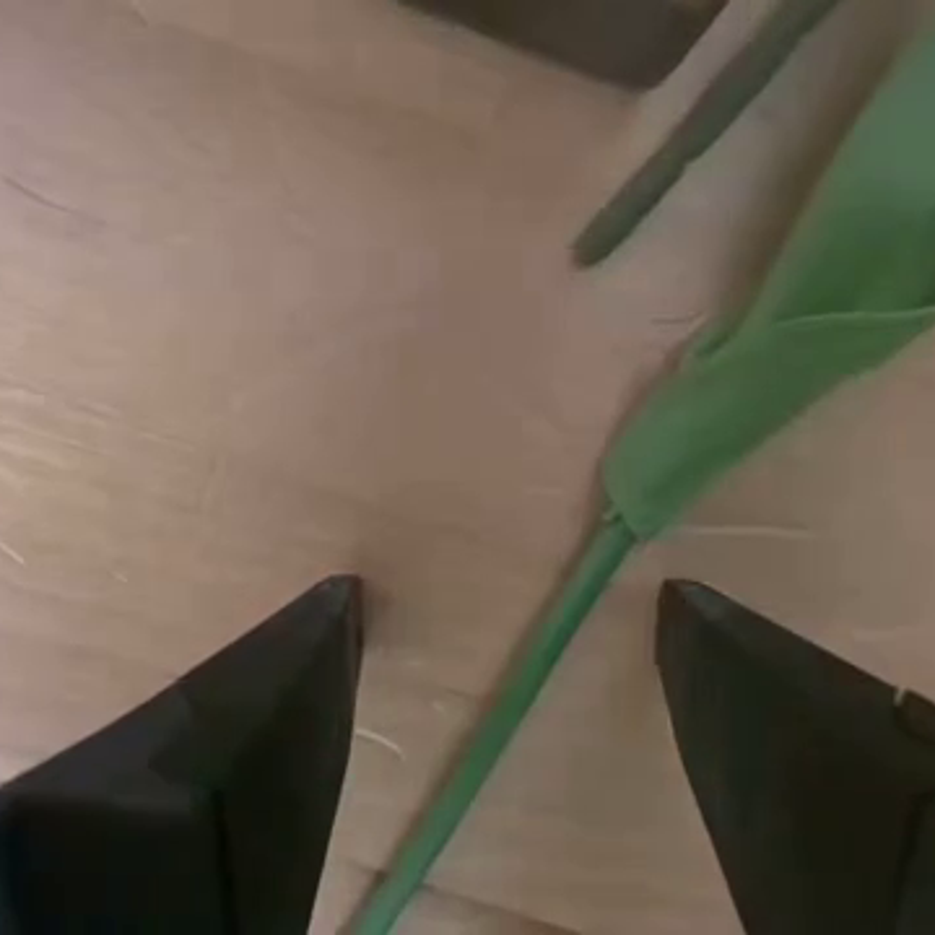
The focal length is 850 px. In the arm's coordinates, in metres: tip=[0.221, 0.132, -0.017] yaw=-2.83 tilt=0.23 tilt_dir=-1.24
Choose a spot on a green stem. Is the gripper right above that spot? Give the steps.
Green stem: at (515, 681)
Spot straight below the gripper: (517, 604)
Offset right in the picture ≈ -0.001 m
Offset up in the picture ≈ -0.010 m
Picture right, in the arm's axes = (cos(yaw), sin(yaw)) = (cos(-2.83), sin(-2.83)) = (-0.952, -0.307)
Picture up, in the arm's axes = (-sin(yaw), cos(yaw)) = (0.307, -0.952)
Move = offset right × picture right + offset up × picture up = -0.001 × (-0.952, -0.307) + (-0.010) × (0.307, -0.952) = (-0.002, 0.010) m
New position = tip + move = (0.221, 0.132) + (-0.002, 0.010) = (0.219, 0.142) m
Distance to move = √((-0.002)² + 0.010²) = 0.010 m
Lined up (within 0.02 m)? 0.010 < 0.02, so yes
